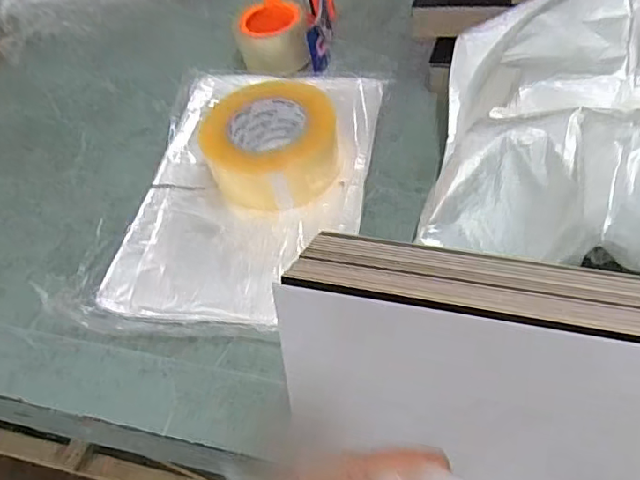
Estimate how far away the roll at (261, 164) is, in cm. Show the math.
Edge pixels: (198, 145), (338, 145)
Real size ≈ 13.9 cm
Size in the image = 338 - 198 = 140 px
Focal length ≈ 530 px
Depth = focal length × real size / size in the image = 530 × 13.9 / 140 = 52.6 cm
